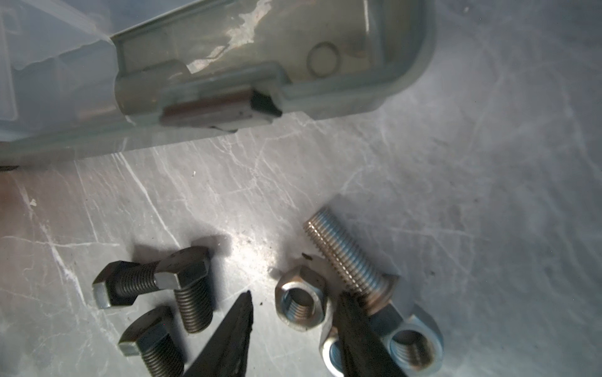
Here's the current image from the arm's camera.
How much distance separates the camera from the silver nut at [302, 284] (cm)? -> 9.8cm
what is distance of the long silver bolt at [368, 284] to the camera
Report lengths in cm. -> 8.6cm
